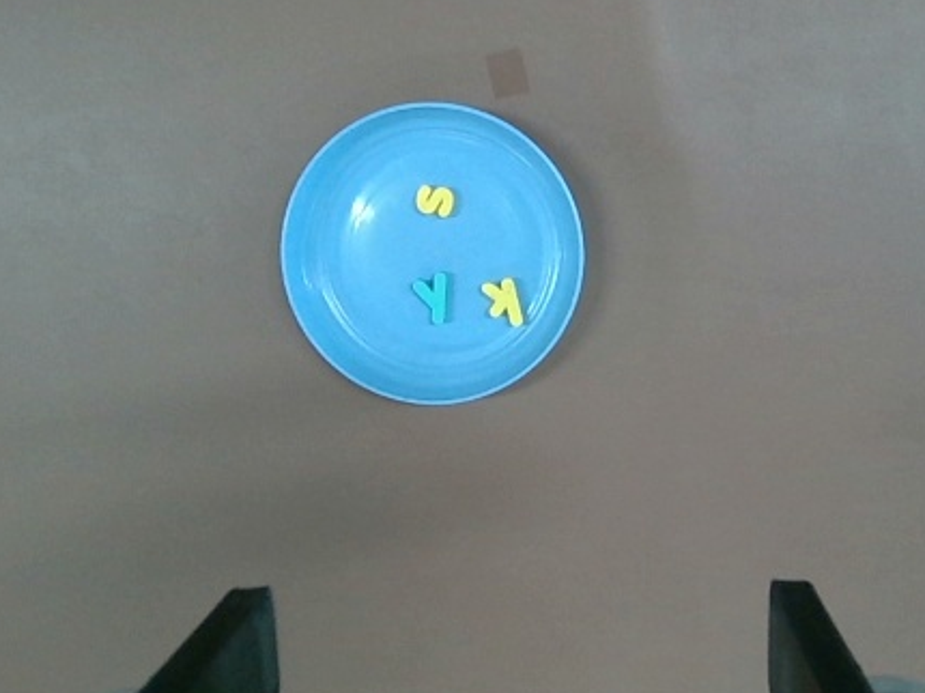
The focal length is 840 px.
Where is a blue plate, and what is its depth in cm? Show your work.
Position in the image: (396, 265)
Edges: (282, 253), (584, 253)
Apparent span = 584 − 282 = 302 px
Actual span ≈ 19.7 cm
Depth = focal length × actual span / apparent span = 840 × 19.7 / 302 = 54.8 cm
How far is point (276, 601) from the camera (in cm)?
59.1
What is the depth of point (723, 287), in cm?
57.2
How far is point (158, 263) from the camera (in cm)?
56.9
